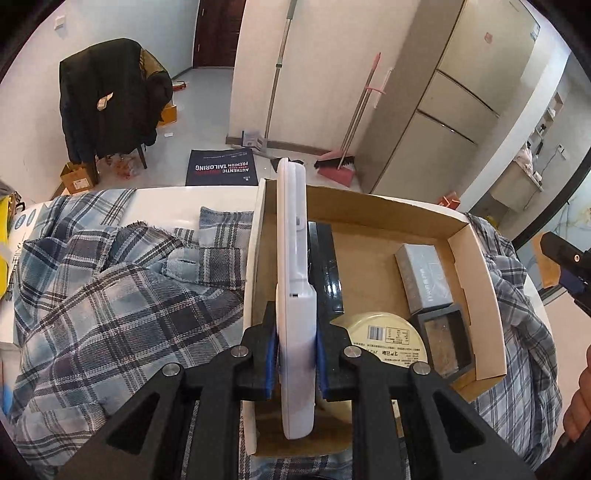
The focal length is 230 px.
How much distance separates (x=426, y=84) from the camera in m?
0.715

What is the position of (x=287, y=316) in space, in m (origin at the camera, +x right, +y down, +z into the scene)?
(-0.003, 0.027, 0.089)

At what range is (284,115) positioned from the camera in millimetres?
1295

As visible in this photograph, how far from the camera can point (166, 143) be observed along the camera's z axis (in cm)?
135.4

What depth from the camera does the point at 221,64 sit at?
2.644m

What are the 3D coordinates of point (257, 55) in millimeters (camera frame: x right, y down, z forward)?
(-219, -1115, 937)

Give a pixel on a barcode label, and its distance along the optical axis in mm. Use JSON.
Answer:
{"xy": [388, 336], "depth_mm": 114}

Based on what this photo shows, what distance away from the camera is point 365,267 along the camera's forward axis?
0.630 ft

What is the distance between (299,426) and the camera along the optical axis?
82 mm

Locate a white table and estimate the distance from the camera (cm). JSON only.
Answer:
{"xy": [192, 195], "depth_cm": 20.6}

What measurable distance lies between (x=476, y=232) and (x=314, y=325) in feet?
1.238

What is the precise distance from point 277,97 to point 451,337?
1462mm

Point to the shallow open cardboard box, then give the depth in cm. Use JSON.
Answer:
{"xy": [476, 258], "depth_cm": 19.4}

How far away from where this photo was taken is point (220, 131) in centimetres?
153.4

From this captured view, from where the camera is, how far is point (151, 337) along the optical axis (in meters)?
0.117

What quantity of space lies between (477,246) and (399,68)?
1335 mm

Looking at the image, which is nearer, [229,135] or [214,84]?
[229,135]

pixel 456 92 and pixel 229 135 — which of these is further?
pixel 229 135

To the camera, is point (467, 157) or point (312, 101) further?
point (312, 101)

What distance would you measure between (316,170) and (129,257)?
144.4 centimetres
